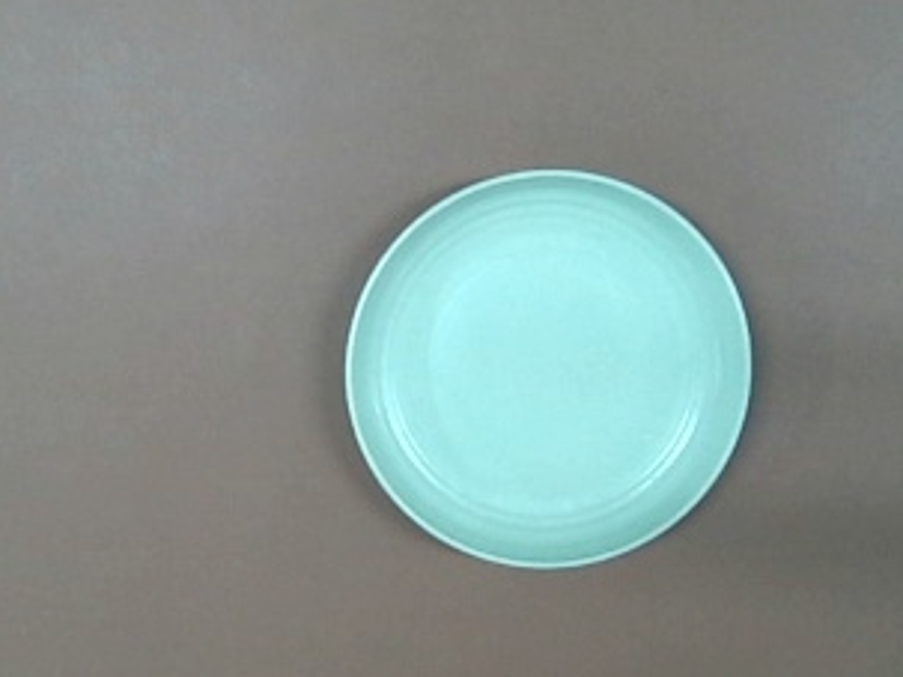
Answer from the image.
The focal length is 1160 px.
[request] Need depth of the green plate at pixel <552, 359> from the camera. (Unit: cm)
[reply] 59.3cm
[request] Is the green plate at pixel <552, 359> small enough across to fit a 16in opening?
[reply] yes
